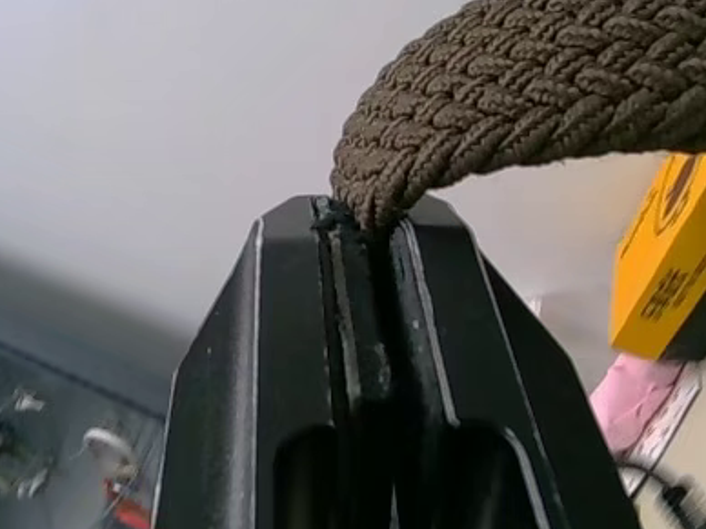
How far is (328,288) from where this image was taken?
7.1 cm

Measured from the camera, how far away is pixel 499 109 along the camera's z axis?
71mm

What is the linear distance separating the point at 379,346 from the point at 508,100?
27mm

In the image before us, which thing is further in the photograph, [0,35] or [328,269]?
[0,35]

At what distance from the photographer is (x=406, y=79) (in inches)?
3.08

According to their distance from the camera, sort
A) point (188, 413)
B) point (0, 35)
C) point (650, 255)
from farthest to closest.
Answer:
point (0, 35)
point (650, 255)
point (188, 413)

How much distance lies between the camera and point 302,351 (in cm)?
6.3

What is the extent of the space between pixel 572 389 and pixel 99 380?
3.288 ft

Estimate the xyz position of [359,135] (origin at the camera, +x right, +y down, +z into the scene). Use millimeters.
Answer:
(1, -15, 82)

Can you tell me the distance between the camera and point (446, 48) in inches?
3.02

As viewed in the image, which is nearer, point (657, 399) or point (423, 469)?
point (423, 469)

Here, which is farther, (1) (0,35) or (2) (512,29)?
(1) (0,35)

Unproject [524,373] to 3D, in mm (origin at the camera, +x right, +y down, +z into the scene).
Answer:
(15, 9, 64)

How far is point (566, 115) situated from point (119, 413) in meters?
1.02

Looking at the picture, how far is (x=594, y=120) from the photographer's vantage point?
0.07m

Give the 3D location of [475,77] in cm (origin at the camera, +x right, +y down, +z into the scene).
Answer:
(1.3, -1.9, 7.4)

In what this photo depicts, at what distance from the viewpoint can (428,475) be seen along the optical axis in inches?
2.48

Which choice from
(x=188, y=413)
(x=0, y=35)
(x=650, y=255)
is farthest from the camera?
(x=0, y=35)

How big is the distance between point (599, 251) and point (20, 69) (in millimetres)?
691

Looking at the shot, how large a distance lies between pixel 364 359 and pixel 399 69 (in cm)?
3.4

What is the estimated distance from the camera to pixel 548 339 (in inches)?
2.64

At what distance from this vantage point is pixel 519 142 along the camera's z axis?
0.07 metres
